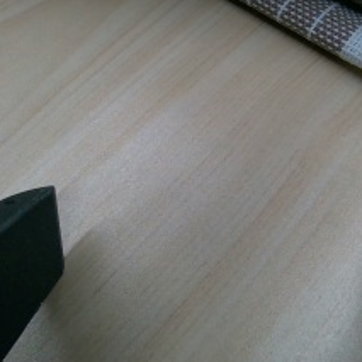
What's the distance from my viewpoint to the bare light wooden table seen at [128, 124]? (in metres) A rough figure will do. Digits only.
0.12
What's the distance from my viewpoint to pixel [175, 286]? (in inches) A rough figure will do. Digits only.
4
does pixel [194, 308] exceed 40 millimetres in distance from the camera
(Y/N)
Y
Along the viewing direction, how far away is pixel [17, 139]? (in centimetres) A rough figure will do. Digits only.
12
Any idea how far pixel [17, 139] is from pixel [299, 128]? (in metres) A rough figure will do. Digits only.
0.09
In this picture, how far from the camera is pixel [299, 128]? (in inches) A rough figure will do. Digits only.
5
